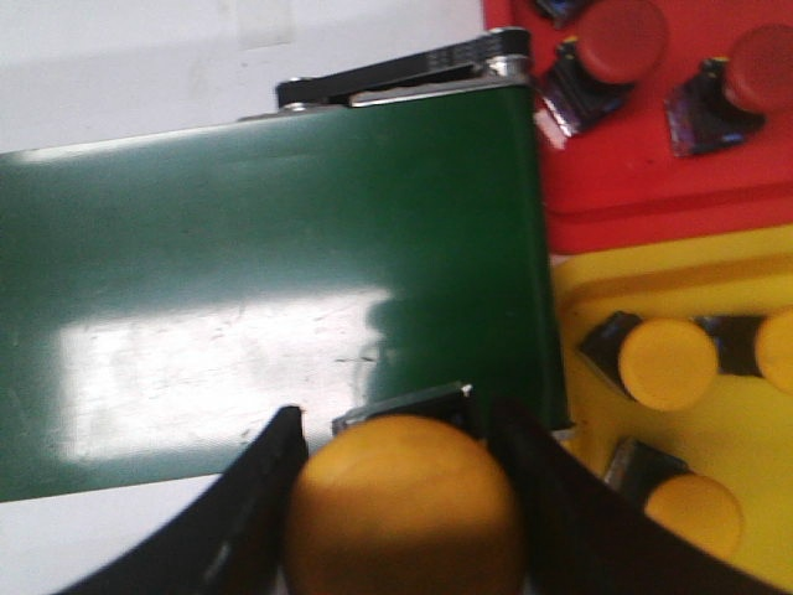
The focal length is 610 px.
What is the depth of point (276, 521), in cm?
8.5
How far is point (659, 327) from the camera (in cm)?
24.8
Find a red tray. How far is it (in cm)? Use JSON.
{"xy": [617, 191], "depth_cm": 32.7}
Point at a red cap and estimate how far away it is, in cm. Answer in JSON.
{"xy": [623, 34], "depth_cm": 25.7}
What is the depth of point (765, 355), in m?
0.25
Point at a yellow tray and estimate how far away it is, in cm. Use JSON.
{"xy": [734, 436], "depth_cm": 32.0}
